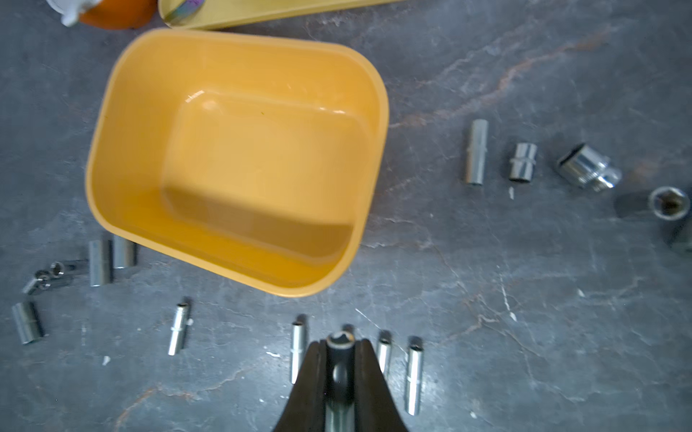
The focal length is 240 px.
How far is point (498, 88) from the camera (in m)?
0.201
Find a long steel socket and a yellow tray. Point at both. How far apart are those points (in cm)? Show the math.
Long steel socket: at (178, 327), depth ~ 24.4 cm
Yellow tray: at (241, 131), depth ~ 24.8 cm
Offset in the image plane ~ 19.6 cm
Depth offset = 24.8 - 24.4 = 0.4 cm
Total distance = sqrt(offset in the image plane**2 + depth offset**2) = sqrt(19.6**2 + 0.4**2) = 19.6 cm
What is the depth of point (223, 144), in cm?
25.1
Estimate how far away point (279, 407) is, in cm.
22.3
